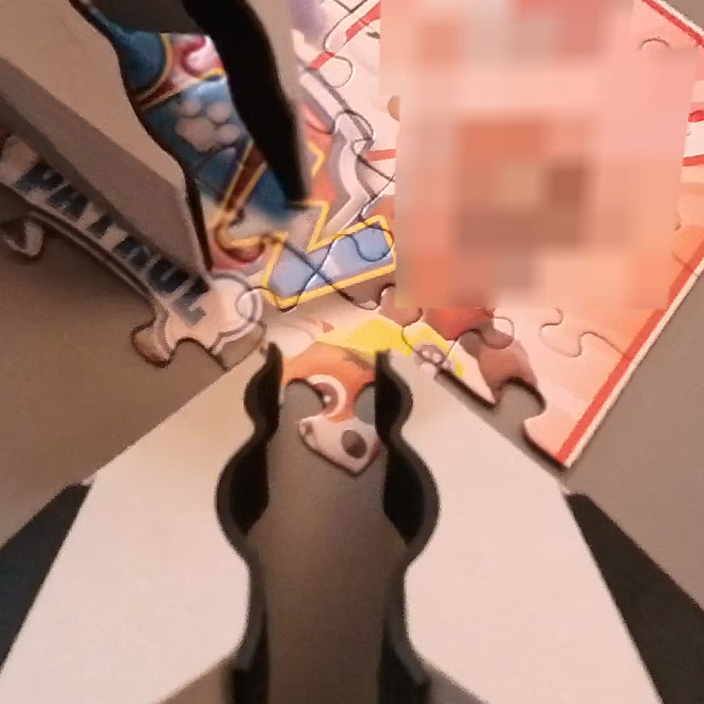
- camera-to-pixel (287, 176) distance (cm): 16.8
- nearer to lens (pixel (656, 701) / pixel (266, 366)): pixel (656, 701)
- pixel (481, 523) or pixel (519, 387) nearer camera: pixel (481, 523)
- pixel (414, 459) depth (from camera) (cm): 10.0
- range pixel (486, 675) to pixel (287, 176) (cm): 12.9
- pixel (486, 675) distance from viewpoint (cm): 6.7
